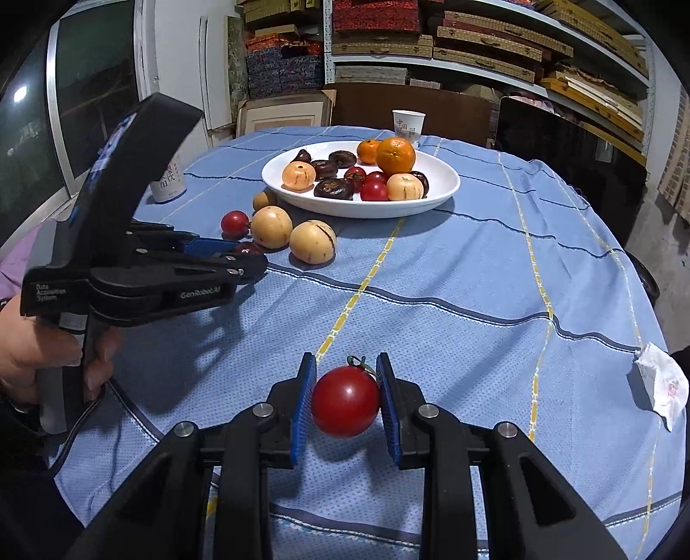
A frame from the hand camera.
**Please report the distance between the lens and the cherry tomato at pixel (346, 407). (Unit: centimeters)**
9.8 cm

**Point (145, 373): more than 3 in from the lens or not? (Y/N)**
Y

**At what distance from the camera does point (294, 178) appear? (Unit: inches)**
11.5 in

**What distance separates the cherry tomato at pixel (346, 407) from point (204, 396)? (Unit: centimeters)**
9.7 cm

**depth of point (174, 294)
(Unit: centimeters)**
10.5 cm

